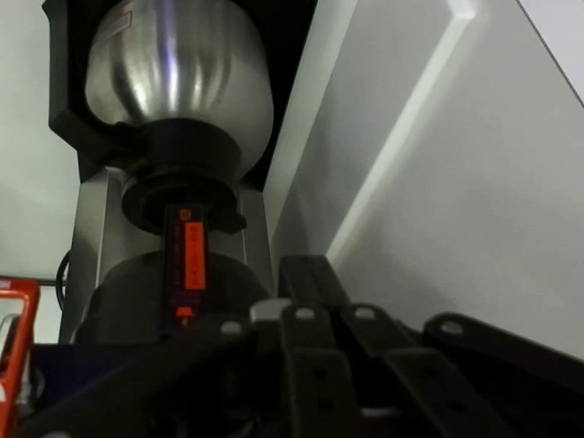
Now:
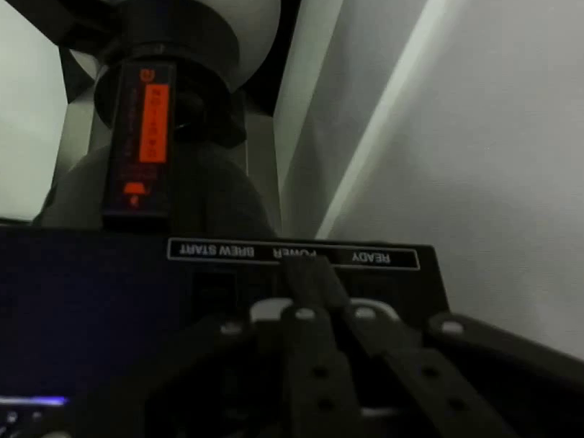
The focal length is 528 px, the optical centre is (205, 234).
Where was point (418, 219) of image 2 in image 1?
[393, 298]
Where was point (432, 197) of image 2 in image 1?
[404, 281]
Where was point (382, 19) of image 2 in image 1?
[357, 126]
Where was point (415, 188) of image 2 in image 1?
[390, 271]
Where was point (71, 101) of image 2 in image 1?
[83, 181]
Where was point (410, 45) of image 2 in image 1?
[381, 155]
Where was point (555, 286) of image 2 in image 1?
hidden
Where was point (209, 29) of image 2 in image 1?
[218, 147]
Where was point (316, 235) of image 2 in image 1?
hidden
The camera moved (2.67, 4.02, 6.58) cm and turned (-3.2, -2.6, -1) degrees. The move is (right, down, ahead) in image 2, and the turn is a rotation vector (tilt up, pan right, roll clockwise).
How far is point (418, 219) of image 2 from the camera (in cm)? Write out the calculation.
In image 1: (393, 298)
Lens distortion: small
Without the rotation = (393, 298) rotated by (3.2, 2.6, 1) degrees = (418, 273)
Shift in y = 273 - 219 = 54 px
Pixels from centre = 273 - 234 = 39 px
Depth = (focal length * move down - pixels from centre * move ahead) / shift = (528 * 4.02 - 39 * 6.58) / 54 = (2122.56 - 256.62) / 54 = 1865.94 / 54 = 34.6 cm
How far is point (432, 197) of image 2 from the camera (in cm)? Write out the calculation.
In image 1: (404, 281)
Lens distortion: small
Without the rotation = (404, 281) rotated by (3.2, 2.6, 1) degrees = (430, 256)
Shift in y = 256 - 197 = 59 px
Pixels from centre = 256 - 234 = 22 px
Depth = (focal length * move down - pixels from centre * move ahead) / shift = (528 * 4.02 - 22 * 6.58) / 59 = (2122.56 - 144.76) / 59 = 1977.8 / 59 = 33.5 cm
